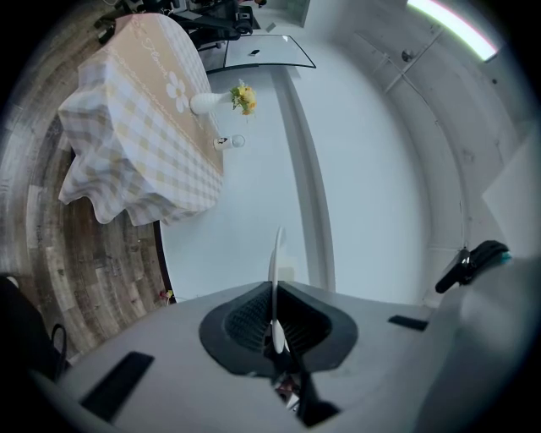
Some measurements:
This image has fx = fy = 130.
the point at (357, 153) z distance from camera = 916 millimeters.
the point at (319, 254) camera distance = 984 millimeters.
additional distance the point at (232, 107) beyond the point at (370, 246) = 159 millimeters.
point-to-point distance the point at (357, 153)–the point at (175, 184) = 1275 millimeters.
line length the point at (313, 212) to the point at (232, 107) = 1282 millimeters.
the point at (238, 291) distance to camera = 84 millimeters.
